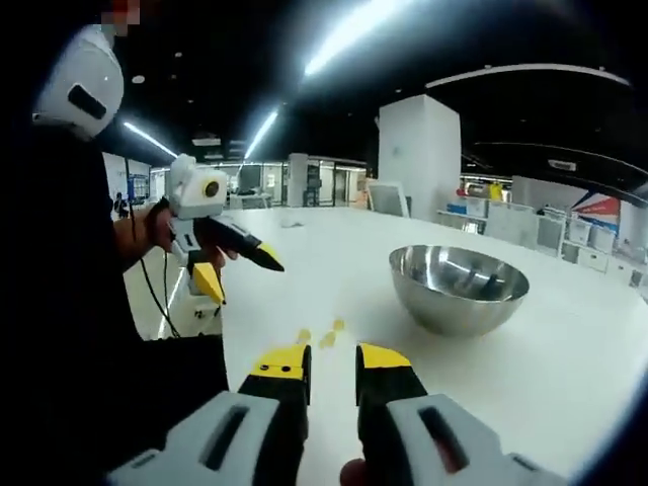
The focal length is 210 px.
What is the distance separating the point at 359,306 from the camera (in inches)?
12.47

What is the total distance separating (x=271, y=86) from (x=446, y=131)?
2.981 meters

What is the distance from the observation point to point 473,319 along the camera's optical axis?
0.164 meters

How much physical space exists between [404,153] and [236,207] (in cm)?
464.2

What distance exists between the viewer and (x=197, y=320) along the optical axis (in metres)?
1.252

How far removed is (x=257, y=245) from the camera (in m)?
0.276

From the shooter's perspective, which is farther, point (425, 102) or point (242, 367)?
point (425, 102)

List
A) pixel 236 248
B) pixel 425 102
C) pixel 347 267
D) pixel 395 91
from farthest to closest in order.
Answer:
pixel 395 91, pixel 425 102, pixel 347 267, pixel 236 248

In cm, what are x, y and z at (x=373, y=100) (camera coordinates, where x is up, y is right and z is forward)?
(263.4, 71.7, 325.0)

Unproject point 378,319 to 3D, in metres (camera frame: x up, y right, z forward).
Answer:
(-0.105, 0.061, 0.280)

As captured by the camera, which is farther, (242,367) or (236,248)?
(236,248)

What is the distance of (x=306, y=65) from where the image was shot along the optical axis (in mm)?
2083

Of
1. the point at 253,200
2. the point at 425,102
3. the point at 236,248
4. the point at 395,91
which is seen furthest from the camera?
the point at 253,200

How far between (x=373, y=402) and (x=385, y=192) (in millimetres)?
1628

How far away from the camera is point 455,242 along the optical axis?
76.6 centimetres

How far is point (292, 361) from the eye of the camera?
0.081 metres

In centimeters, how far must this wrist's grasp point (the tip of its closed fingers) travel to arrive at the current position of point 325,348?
11.5

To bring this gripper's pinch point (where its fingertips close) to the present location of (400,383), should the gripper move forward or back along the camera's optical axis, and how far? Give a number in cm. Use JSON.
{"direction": "back", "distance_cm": 6.1}

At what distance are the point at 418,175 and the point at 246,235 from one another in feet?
10.127

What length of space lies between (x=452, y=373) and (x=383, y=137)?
383.1cm

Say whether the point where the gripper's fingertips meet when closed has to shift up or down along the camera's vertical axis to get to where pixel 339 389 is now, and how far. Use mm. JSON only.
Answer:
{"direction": "down", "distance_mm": 79}

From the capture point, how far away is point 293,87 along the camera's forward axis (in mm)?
2855

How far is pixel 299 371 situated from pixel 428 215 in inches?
125.21

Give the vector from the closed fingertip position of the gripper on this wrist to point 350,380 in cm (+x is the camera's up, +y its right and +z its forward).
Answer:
(-7.6, 0.5, 4.8)

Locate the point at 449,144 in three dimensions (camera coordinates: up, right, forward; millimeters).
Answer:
(1639, 1888, 2874)

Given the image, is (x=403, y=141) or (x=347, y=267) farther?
(x=403, y=141)

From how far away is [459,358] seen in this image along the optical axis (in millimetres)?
189
